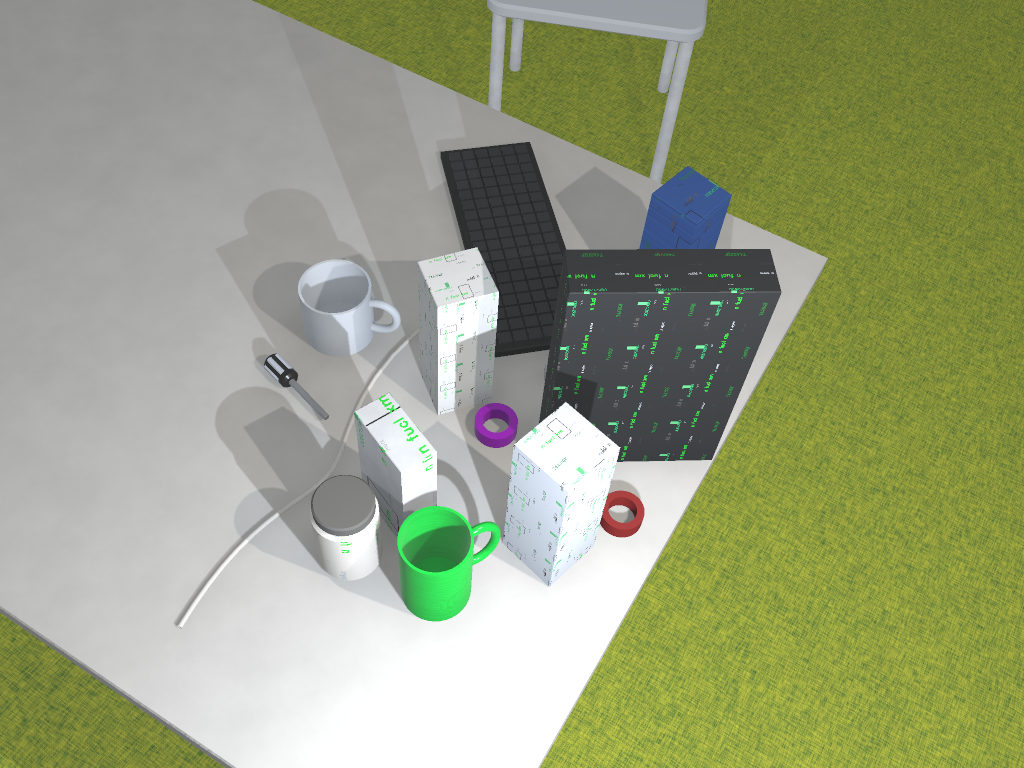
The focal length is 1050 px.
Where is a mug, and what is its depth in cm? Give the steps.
Position in the image: (337, 296)
Edge pixels: (316, 264), (364, 346)
Apparent size = √((364 - 316)² + (346 - 264)²) = 95 px
Physical size ≈ 11.4 cm
Distance = focal length · physical size / apparent size = 1050 · 11.4 / 95 = 126.0 cm
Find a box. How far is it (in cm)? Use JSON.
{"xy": [395, 460], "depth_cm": 100.2}
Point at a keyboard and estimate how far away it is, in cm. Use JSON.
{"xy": [510, 237], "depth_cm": 138.2}
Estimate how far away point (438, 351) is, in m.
1.129
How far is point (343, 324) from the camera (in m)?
1.224
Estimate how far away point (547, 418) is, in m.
0.990
